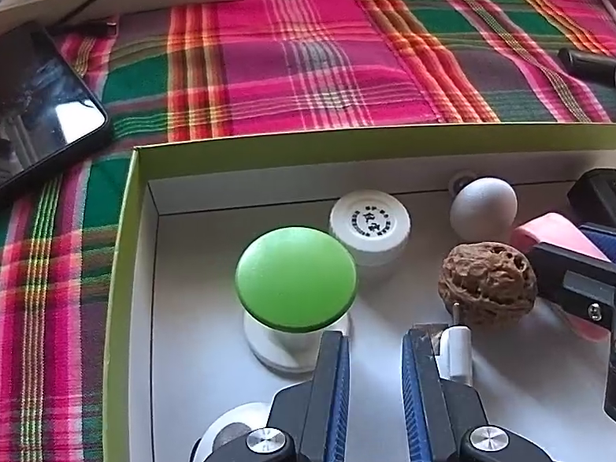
### Let me know the depth of the green knob at column 296, row 277. Measure in cm.
I'd estimate 12.8 cm.

### Would a ruler show the green knob at column 296, row 277 as wider than 1 cm? Answer yes or no.
yes

